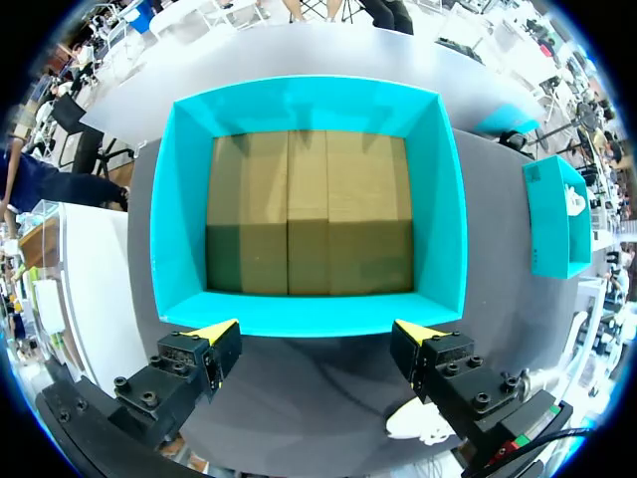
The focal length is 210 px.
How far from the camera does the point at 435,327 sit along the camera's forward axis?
1.120 feet

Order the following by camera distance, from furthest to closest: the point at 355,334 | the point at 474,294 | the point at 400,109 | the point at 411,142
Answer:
the point at 474,294, the point at 411,142, the point at 400,109, the point at 355,334

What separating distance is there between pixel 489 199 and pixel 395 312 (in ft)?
1.15

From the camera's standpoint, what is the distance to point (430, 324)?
0.659 feet

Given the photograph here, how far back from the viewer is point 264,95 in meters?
0.23

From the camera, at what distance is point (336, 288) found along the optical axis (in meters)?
0.33

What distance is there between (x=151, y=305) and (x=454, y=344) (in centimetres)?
49.6

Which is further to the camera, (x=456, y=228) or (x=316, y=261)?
(x=316, y=261)

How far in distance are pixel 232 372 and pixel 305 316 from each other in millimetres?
245

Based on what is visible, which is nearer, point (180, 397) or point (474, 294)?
point (180, 397)

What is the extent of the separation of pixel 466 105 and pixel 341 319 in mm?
895

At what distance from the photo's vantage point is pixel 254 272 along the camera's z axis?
33.0 cm

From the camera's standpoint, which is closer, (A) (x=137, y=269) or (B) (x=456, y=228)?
(B) (x=456, y=228)

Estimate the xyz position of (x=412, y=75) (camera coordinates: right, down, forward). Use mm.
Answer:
(309, -546, 464)

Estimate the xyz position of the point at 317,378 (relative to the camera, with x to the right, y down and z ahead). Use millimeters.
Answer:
(0, 254, 338)

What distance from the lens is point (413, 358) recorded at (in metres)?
0.07

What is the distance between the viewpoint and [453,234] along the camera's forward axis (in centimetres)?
22.0

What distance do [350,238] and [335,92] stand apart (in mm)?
223

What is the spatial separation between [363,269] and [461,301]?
0.17 meters

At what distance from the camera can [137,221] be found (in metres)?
0.33

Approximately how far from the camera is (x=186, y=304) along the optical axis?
0.804ft

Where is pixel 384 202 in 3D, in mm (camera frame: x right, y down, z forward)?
(112, -68, 333)

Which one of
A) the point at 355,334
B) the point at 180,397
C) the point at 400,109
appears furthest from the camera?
the point at 400,109
